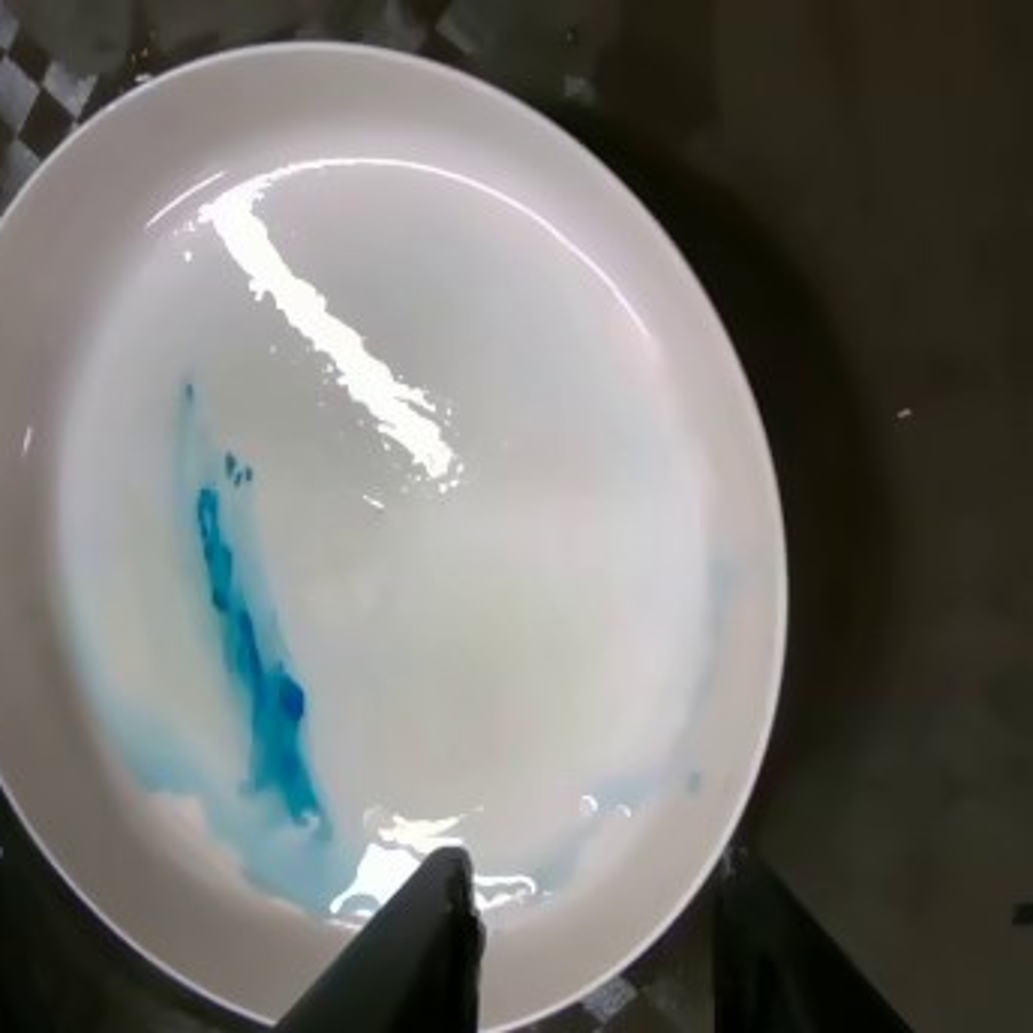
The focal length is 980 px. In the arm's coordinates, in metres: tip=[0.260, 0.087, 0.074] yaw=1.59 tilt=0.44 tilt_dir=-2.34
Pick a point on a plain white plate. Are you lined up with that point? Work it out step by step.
Plain white plate: pixel (358, 530)
Where the gripper would land: (739, 690)
Gap right in the image ≈ -0.077 m
Gap up in the image ≈ 0.023 m
Image right, in the arm's axes = (cos(yaw), sin(yaw)) = (cos(1.59), sin(1.59)) = (-0.019, 1.000)
Image up, in the arm's axes = (-sin(yaw), cos(yaw)) = (-1.000, -0.019)
Move = gap right · image right + gap up · image up = -0.077 · (-0.019, 1.000) + 0.023 · (-1.000, -0.019) = (-0.022, -0.077) m
Target = tip + move = (0.260, 0.087) + (-0.022, -0.077) = (0.238, 0.010) m
Length of the move = √((-0.022)² + (-0.077)²) = 0.080 m
Lined up (within 0.02 m)? 0.080 ≥ 0.02, so no
